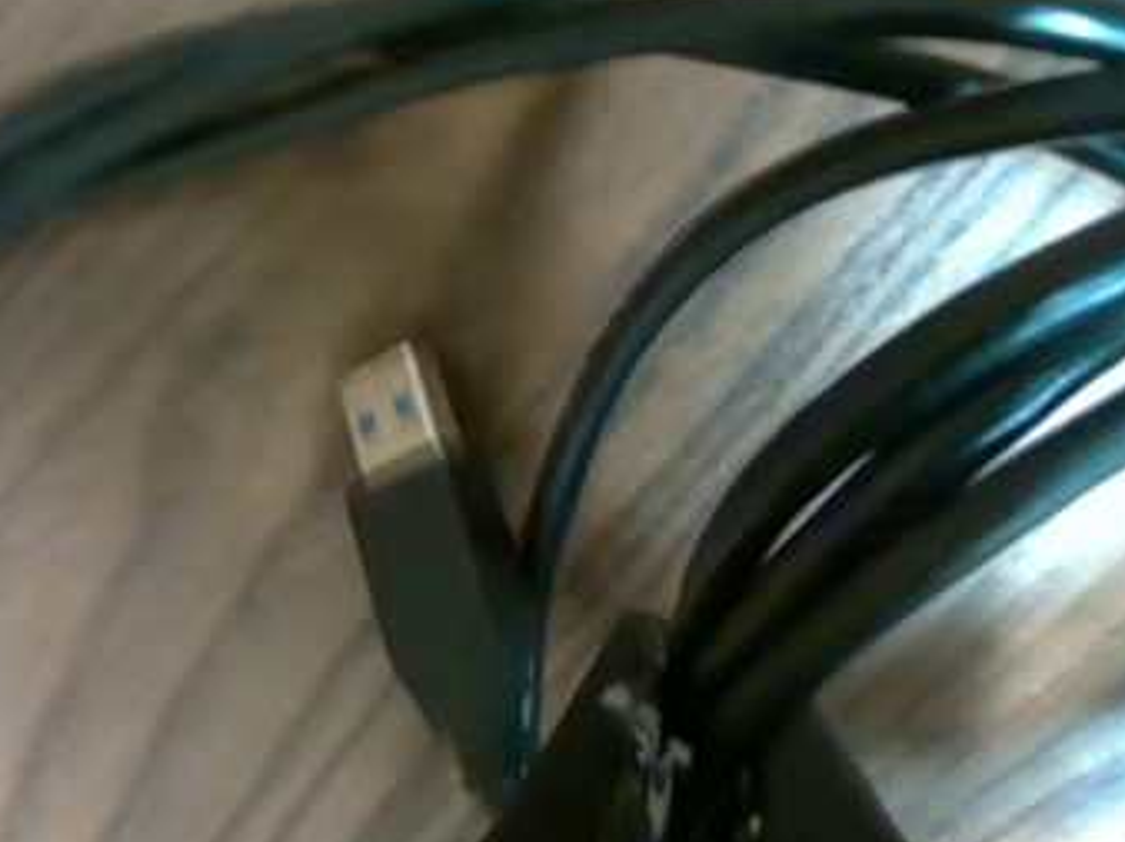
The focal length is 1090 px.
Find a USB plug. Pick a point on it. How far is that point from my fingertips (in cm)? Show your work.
Where the fingertips would meet: at (707, 670), depth ~ 9.5 cm
USB plug: at (424, 507), depth ~ 11.8 cm
Ahead = object depth - fingertip depth = 11.8 - 9.5 = 2.3 cm
Right of the fingertips ~ -3.1 cm
Down from the fingertips ~ -1.0 cm
Total distance = sqrt(ahead**2 + right**2 + down**2) = sqrt(2.3**2 + (-3.1)**2 + (-1.0)**2) = 4.0 cm
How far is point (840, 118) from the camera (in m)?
0.12
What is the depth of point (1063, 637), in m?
0.14
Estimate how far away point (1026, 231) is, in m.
0.12
